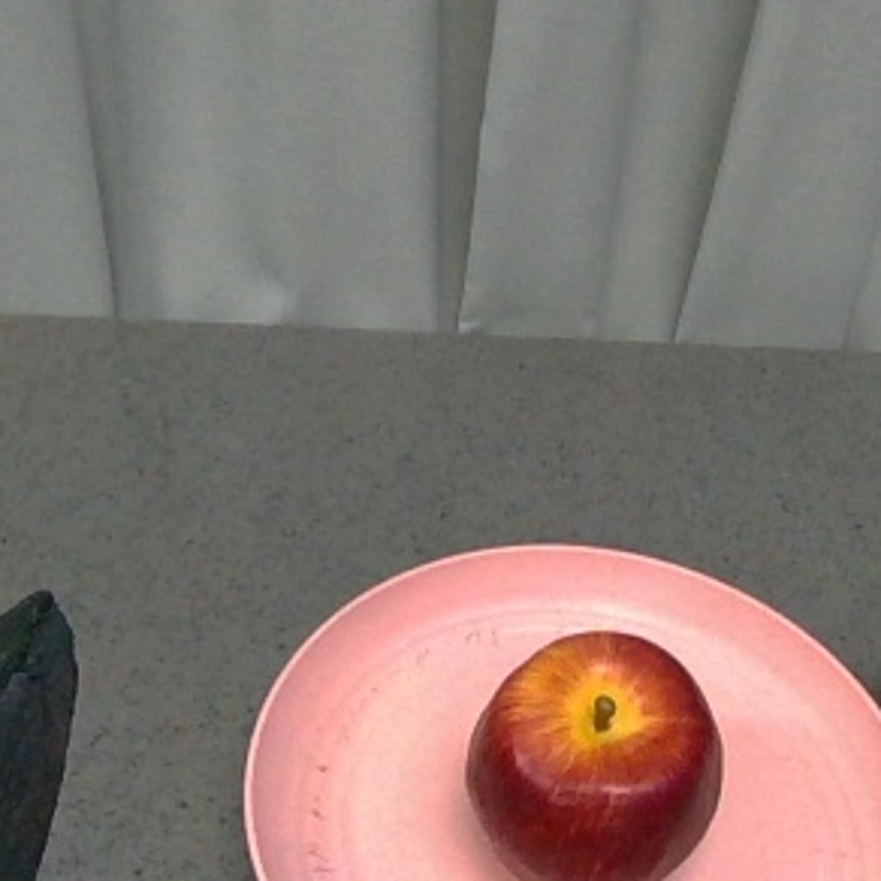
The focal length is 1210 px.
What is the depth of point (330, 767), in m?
0.426
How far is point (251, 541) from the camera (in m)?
0.541
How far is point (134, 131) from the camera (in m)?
0.651
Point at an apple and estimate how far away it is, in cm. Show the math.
Location: (595, 740)
Edges: (525, 662), (666, 873)
Size in the image = √((666 − 525)² + (873 − 662)²) = 254 px
Physical size ≈ 7.4 cm
Distance = focal length × physical size / size in the image = 1210 × 7.4 / 254 = 35.3 cm
